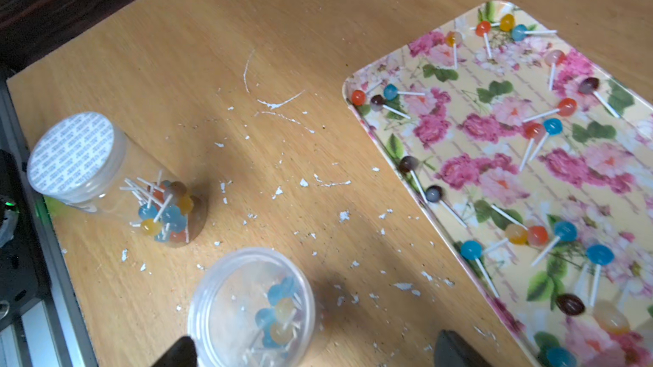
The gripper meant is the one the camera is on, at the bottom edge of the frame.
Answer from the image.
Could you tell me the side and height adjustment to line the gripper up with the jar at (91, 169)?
Move 126 mm left and 24 mm up.
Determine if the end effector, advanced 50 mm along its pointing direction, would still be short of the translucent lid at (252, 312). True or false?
False.
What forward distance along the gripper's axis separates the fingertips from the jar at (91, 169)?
It's 86 mm.
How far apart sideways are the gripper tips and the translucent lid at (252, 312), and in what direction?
Something like 26 mm left.
